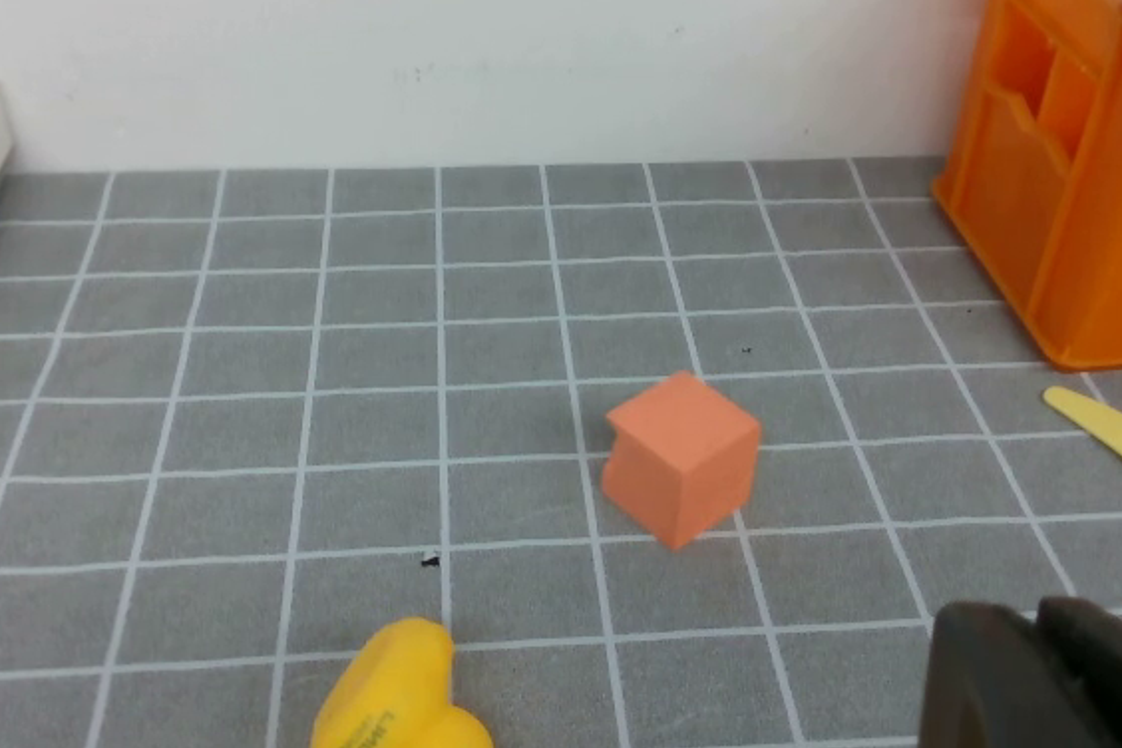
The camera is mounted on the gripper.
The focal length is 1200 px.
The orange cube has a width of 5.4 cm.
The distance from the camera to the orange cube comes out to 38.2 cm.
